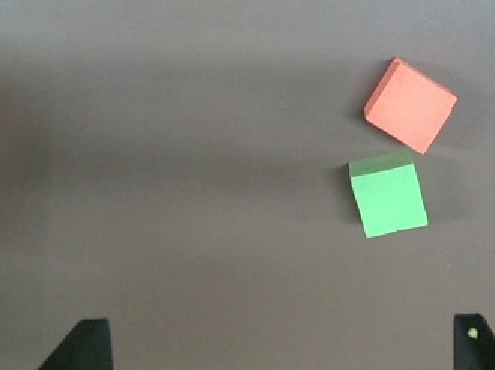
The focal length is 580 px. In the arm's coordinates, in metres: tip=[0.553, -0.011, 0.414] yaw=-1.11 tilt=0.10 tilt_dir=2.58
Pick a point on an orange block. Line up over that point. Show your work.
Orange block: at (411, 106)
Going straight down, the gripper lands at: (344, 101)
Gap right in the image ≈ 0.062 m
Gap up in the image ≈ 0.005 m
Image right, in the arm's axes = (cos(yaw), sin(yaw)) = (cos(-1.11), sin(-1.11)) = (0.445, -0.896)
Image up, in the arm's axes = (-sin(yaw), cos(yaw)) = (0.896, 0.445)
Move = gap right × image right + gap up × image up = 0.062 × (0.445, -0.896) + 0.005 × (0.896, 0.445) = (0.032, -0.053) m
New position = tip + move = (0.553, -0.011) + (0.032, -0.053) = (0.585, -0.064) m
Distance to move = √(0.032² + (-0.053)²) = 0.062 m
Already lined up (within 0.02 m)? 0.062 ≥ 0.02, so no
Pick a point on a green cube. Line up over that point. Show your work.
Green cube: at (384, 181)
Going straight down, the gripper lands at: (344, 101)
Gap right in the image ≈ 0.039 m
Gap up in the image ≈ -0.064 m
Image right, in the arm's axes = (cos(yaw), sin(yaw)) = (cos(-1.11), sin(-1.11)) = (0.445, -0.896)
Image up, in the arm's axes = (-sin(yaw), cos(yaw)) = (0.896, 0.445)
Move = gap right × image right + gap up × image up = 0.039 × (0.445, -0.896) + (-0.064) × (0.896, 0.445) = (-0.040, -0.063) m
New position = tip + move = (0.553, -0.011) + (-0.040, -0.063) = (0.513, -0.074) m
Distance to move = √((-0.040)² + (-0.063)²) = 0.075 m
Already lined up (within 0.02 m)? 0.075 ≥ 0.02, so no
